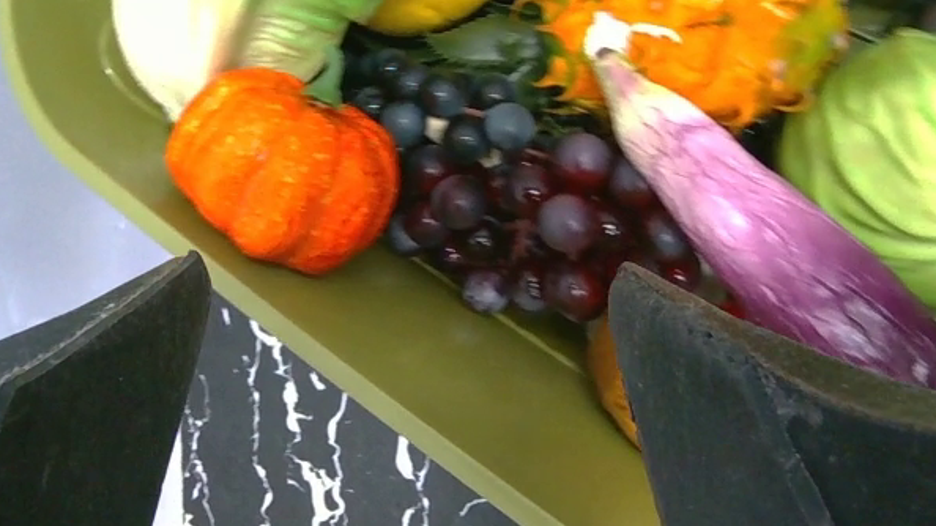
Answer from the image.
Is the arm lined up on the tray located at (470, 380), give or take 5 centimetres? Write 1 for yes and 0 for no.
0

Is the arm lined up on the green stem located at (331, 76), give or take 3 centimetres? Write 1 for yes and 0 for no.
0

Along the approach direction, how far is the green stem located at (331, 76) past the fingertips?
That'd be 104 millimetres.

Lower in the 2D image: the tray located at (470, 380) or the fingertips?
In the 2D image, the tray located at (470, 380) appears lower than the fingertips.

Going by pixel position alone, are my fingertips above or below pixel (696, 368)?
The fingertips appear above pixel (696, 368) in the image.

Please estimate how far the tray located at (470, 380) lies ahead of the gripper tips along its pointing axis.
Something like 14 millimetres.

